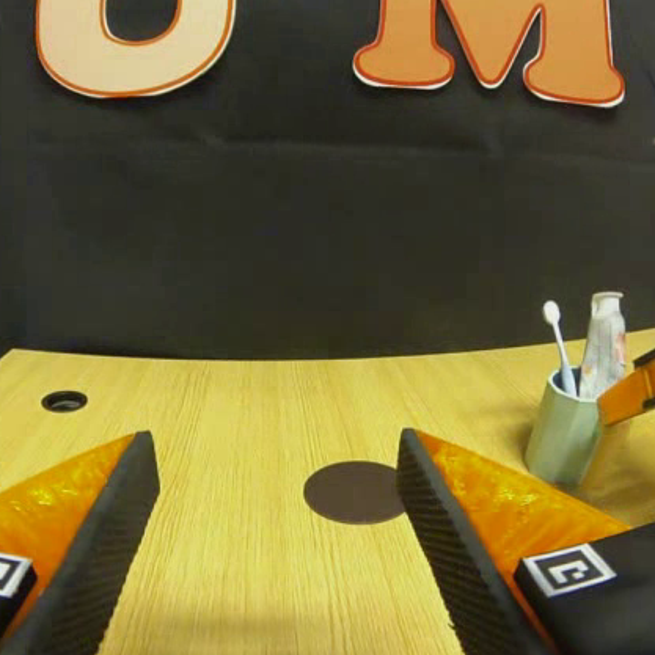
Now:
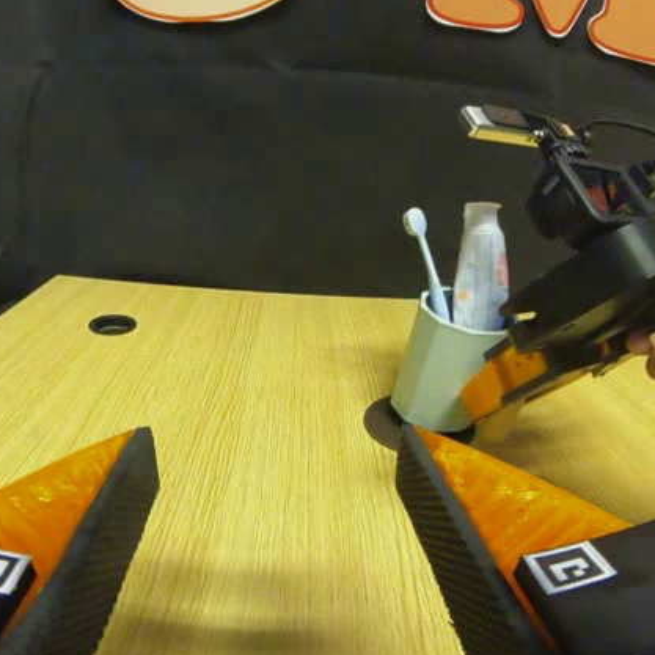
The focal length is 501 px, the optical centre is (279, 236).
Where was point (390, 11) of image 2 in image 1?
[317, 75]
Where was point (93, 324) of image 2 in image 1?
[46, 401]
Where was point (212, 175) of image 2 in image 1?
[152, 249]
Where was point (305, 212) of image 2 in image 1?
[247, 282]
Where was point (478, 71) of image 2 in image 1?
[409, 131]
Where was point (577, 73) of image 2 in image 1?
[513, 123]
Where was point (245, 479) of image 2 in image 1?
[194, 557]
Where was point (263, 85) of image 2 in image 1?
[194, 158]
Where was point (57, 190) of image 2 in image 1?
[4, 268]
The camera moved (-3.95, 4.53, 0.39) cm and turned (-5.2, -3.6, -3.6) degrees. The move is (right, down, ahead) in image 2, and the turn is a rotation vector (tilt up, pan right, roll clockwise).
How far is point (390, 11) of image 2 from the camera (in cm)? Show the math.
Same point in image 1: (317, 75)
Lens distortion: too large to triangulate
Depth ≈ 57.2 cm
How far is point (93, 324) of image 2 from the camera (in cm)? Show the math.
Same point in image 1: (46, 401)
Lens distortion: too large to triangulate
Depth ≈ 61.1 cm
